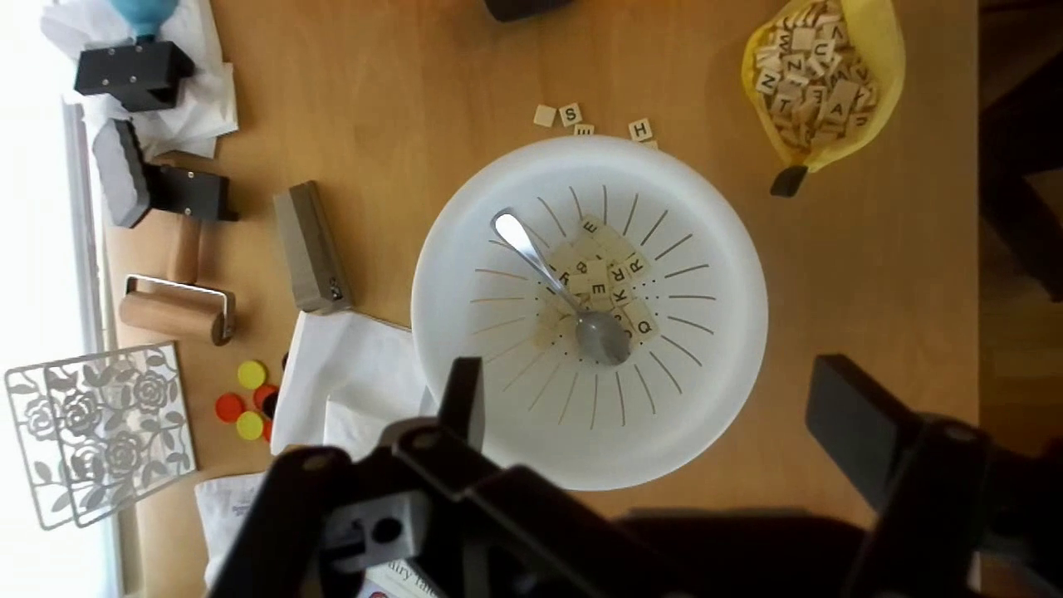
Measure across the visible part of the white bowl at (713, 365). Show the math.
Actual size ≈ 26.8 cm
Opposite edges: (421, 252), (759, 371)
Apparent size = √((759 − 421)² + (371 − 252)²) = 358 px
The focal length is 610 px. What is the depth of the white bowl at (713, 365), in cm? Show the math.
Depth = focal length × actual size / apparent size = 610 × 26.8 / 358 = 45.7 cm
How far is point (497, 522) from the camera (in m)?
0.087
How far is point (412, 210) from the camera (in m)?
0.635
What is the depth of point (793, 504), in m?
0.583
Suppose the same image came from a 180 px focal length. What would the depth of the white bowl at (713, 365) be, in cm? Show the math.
Depth = focal length × actual size / apparent size = 180 × 26.8 / 358 = 13.5 cm
